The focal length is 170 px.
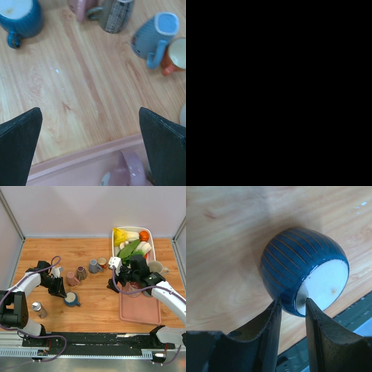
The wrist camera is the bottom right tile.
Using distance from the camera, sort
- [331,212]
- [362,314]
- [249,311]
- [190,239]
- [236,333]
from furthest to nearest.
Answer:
[362,314]
[249,311]
[331,212]
[190,239]
[236,333]

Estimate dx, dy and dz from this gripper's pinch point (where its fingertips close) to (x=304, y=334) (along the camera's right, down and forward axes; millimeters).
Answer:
(36, 85, 163)

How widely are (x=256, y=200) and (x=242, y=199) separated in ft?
0.04

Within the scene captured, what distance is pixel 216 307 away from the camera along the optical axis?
0.607ft

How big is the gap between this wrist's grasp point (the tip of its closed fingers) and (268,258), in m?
0.04

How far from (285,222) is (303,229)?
20 mm

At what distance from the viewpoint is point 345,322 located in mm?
371

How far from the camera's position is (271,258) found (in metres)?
0.15

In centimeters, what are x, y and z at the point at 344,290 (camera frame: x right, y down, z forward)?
(12.2, 2.1, 30.1)

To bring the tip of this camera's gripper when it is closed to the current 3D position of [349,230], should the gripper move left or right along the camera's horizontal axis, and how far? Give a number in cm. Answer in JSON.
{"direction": "right", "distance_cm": 8.5}

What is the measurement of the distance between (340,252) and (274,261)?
58 millimetres

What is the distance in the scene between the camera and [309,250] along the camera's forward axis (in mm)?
134

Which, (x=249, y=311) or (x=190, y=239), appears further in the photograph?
(x=249, y=311)

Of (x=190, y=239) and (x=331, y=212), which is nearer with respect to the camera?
(x=190, y=239)

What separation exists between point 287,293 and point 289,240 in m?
0.05

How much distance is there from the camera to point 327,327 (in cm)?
8.0

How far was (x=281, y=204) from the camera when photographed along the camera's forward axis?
0.520 feet

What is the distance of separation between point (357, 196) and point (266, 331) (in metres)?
0.20

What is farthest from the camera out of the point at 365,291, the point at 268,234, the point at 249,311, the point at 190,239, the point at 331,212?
the point at 365,291

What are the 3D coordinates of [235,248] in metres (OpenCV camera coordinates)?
(-0.040, -0.028, 0.160)

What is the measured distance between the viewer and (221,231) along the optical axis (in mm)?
147

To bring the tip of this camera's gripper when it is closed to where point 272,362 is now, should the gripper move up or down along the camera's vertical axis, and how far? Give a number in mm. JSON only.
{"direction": "down", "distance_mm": 22}

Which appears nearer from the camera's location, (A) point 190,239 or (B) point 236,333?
(B) point 236,333

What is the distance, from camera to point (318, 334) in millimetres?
77

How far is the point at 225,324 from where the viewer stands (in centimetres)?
20.3

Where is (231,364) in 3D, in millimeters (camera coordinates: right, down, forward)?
(-11, 20, 39)

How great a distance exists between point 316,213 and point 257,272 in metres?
0.09
